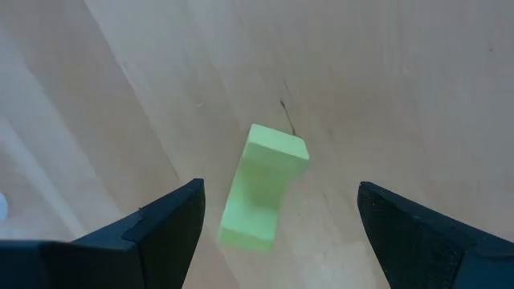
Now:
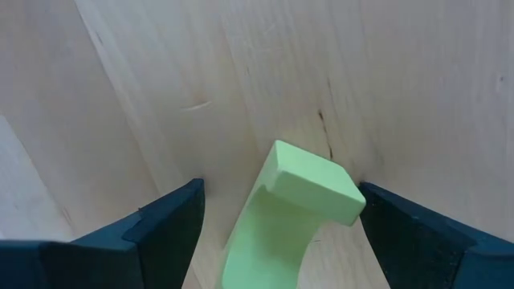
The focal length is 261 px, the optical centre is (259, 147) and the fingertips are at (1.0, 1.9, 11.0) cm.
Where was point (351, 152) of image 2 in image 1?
[306, 128]
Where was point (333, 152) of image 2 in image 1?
[295, 128]
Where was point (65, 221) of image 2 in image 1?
[110, 198]
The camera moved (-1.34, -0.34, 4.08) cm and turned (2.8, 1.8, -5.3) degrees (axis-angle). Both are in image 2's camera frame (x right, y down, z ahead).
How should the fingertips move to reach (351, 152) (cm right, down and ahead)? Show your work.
Match in image 1: (306, 128)
Lens distortion: small
Without the rotation = (306, 128) rotated by (-2.8, -1.8, 5.3) degrees = (298, 145)
Shift in x = 298 - 351 = -53 px
Pixels from centre = 298 - 259 = 39 px
Depth = (focal length * move right - pixels from centre * move ahead) / shift = (261 * (-1.34) - 39 * 4.08) / (-53) = (-349.74 - 159.12) / (-53) = -508.86 / (-53) = 9.6 cm
Right of the camera = (x - centre x) * depth / focal length = (351 - 259) * 9.6 / 261 = 3.4 cm
Down from the camera = (y - centre y) * depth / focal length = (152 - 147) * 9.6 / 261 = 0.2 cm
From the fingertips = (right, down, depth) - fingertips = (3.4, 0.2, 9.6) - (1.0, 1.9, 11.0) = (2.4, -1.7, -1.4) cm
If I closed now, would that point be between the fingertips? no
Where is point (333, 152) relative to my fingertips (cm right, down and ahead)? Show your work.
Match in image 1: (295, 128)
Lens distortion: small
Without the rotation = (295, 128) rotated by (-2.8, -1.8, 5.3) degrees = (288, 144)
Shift in x = 288 - 333 = -45 px
Pixels from centre = 288 - 259 = 29 px
Depth = (focal length * move right - pixels from centre * move ahead) / shift = (261 * (-1.34) - 29 * 4.08) / (-45) = (-349.74 - 118.32) / (-45) = -468.06 / (-45) = 10.4 cm
Right of the camera = (x - centre x) * depth / focal length = (333 - 259) * 10.4 / 261 = 2.9 cm
Down from the camera = (y - centre y) * depth / focal length = (152 - 147) * 10.4 / 261 = 0.2 cm
From the fingertips = (right, down, depth) - fingertips = (2.9, 0.2, 10.4) - (1.0, 1.9, 11.0) = (1.9, -1.7, -0.6) cm
If I closed now, would that point be between the fingertips? maybe
